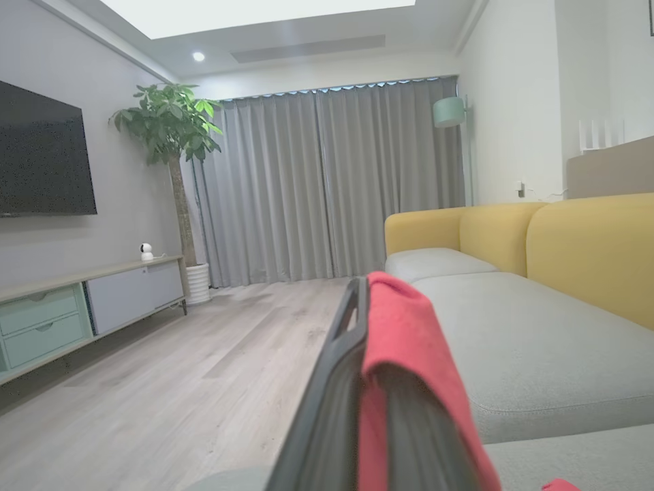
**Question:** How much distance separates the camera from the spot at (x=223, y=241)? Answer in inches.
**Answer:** It's about 157.2 in away.

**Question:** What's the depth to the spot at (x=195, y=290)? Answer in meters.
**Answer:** I'd say 3.223 m.

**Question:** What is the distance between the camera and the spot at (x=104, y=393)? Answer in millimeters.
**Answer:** It's about 1617 mm away.

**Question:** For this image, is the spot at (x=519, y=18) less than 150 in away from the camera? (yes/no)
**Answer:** yes

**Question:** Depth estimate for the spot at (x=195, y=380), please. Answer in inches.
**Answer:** I'd say 63.5 in.

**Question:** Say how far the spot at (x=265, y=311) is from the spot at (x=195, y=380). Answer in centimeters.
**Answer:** It comes to 111.7 cm.

